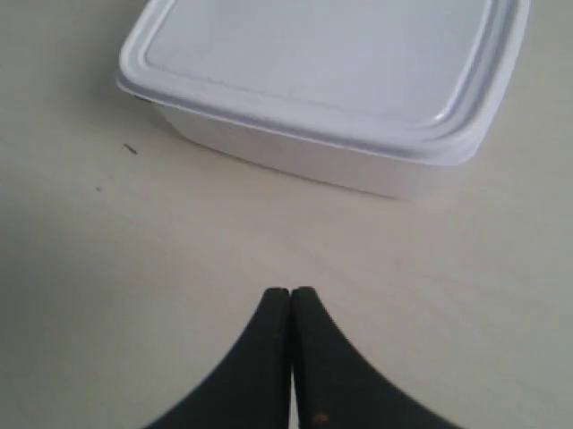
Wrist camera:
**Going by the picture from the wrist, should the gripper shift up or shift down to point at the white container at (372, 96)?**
Up.

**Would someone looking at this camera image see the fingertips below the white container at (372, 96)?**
Yes.

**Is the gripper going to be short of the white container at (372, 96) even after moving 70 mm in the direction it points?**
Yes.

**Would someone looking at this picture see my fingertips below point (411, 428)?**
No.

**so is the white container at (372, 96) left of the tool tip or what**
No.

